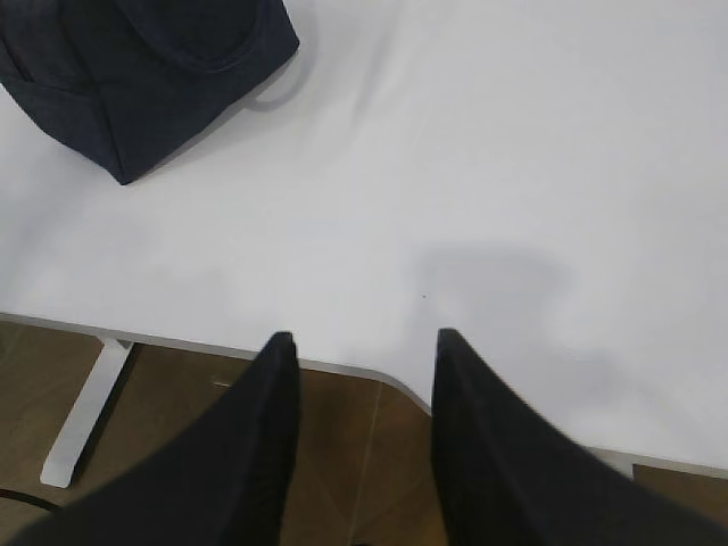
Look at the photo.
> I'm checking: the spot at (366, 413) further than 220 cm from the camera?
No.
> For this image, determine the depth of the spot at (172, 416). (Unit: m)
Roughly 1.160 m.
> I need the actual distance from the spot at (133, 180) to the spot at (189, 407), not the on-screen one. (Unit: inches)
Roughly 32.0 in.
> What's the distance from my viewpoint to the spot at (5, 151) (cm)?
Roughly 50.7 cm.
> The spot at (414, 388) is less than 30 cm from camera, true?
No.
